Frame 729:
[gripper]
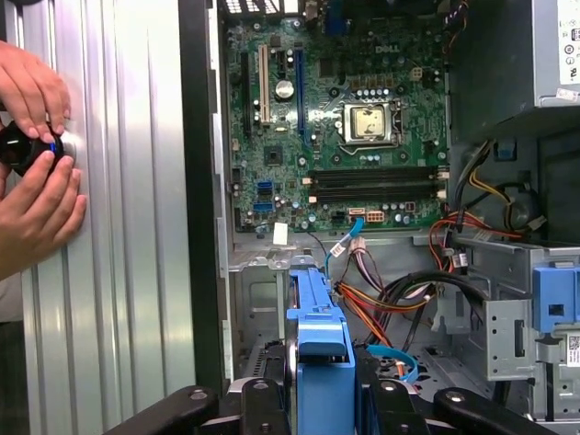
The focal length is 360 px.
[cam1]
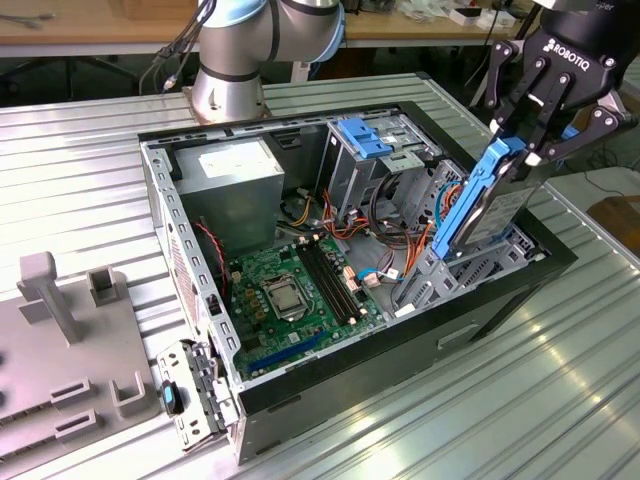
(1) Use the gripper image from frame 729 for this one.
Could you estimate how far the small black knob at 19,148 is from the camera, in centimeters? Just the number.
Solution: 39.7
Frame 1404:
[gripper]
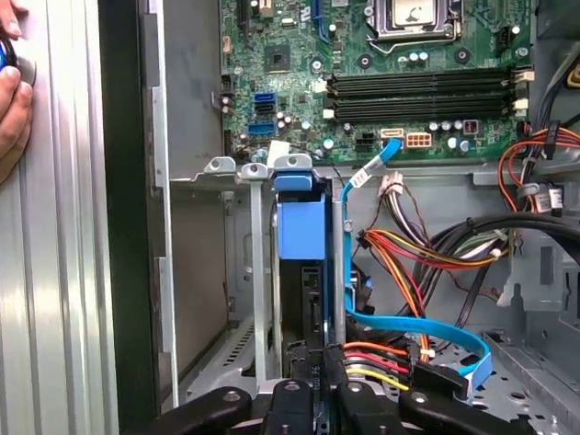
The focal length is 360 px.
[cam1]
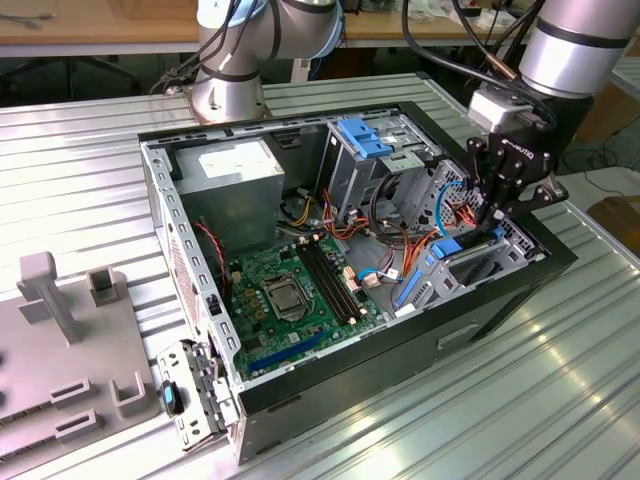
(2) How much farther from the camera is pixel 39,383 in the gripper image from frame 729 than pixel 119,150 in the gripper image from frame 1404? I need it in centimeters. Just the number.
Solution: 28.4
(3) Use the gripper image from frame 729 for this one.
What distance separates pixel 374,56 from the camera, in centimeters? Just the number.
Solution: 41.2
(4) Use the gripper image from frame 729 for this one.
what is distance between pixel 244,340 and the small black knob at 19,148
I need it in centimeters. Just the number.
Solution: 33.2
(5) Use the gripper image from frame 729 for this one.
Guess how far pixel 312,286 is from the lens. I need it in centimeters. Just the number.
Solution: 20.2
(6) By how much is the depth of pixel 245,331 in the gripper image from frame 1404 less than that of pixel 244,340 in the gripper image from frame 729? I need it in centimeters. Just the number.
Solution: 14.8
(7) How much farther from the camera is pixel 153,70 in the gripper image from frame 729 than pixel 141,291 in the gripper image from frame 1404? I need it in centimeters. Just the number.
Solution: 27.4
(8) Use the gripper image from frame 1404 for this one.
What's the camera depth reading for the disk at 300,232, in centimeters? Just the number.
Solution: 16.9
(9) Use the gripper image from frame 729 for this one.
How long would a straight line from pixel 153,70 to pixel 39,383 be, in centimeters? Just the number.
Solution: 41.2
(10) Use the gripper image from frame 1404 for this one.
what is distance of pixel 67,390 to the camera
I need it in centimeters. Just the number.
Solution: 36.7
